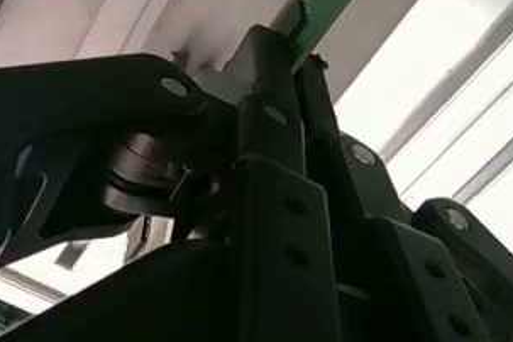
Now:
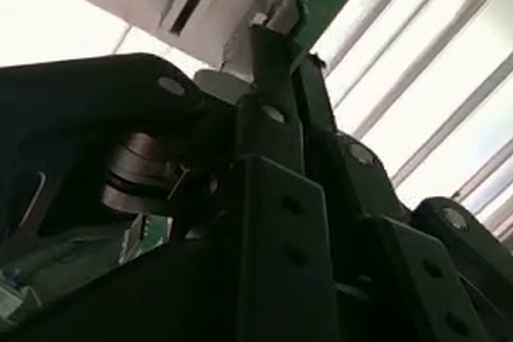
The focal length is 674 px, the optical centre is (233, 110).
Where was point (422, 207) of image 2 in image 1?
on the gripper
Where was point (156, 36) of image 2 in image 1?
hidden
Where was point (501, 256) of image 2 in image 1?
on the gripper
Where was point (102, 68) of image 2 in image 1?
on the gripper
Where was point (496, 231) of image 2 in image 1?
out of view
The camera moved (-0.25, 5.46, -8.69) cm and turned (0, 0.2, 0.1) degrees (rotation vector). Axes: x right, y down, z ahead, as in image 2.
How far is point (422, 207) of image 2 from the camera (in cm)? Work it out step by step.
In image 1: it moves with the camera, so can't triangulate
Estimated depth ≈ 12.4 cm
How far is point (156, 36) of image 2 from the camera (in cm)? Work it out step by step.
In image 1: hidden, so can't triangulate
Estimated depth ≈ 34.7 cm
